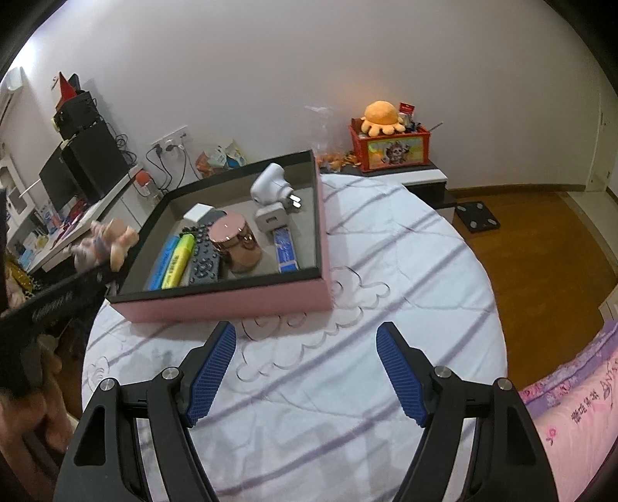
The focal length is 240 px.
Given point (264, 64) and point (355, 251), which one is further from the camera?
point (264, 64)

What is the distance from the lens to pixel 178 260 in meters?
0.295

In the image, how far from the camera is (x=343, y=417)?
0.150 m

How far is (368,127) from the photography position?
0.861 meters

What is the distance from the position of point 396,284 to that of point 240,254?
0.168 m

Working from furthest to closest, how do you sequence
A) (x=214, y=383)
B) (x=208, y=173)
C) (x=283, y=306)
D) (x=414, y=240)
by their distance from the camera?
(x=208, y=173) → (x=414, y=240) → (x=283, y=306) → (x=214, y=383)

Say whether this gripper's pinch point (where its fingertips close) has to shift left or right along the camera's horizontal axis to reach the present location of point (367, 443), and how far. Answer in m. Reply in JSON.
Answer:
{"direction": "right", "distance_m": 0.044}

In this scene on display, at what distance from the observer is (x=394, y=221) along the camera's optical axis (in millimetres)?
270

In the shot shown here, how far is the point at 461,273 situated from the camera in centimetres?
20.2

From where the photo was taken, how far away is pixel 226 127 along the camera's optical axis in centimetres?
98.1

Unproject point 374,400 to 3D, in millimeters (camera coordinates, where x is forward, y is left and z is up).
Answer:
(153, -53, -102)

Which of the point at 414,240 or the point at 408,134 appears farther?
the point at 408,134

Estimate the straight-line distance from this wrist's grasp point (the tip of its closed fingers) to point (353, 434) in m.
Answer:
0.094

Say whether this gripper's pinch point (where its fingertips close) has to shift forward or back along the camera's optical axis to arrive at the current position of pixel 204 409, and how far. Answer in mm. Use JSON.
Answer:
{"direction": "back", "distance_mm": 58}

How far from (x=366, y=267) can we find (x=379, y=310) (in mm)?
52

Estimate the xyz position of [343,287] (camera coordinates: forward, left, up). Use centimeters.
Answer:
(22.9, -3.8, -2.2)

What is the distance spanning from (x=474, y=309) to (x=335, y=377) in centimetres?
14.0

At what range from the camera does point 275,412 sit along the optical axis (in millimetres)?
164

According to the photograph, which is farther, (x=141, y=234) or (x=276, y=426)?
(x=141, y=234)

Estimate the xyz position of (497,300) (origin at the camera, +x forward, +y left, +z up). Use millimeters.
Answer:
(826, -891, -165)

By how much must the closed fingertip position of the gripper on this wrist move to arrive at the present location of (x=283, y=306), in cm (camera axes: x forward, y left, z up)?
(8.4, 2.0, -0.1)

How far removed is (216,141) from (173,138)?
0.248 m

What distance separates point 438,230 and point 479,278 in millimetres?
77

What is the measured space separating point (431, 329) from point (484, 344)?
0.054 m

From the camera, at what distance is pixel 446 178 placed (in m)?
0.828

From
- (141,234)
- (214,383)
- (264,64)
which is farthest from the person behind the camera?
(264,64)

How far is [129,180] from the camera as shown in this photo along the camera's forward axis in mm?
953
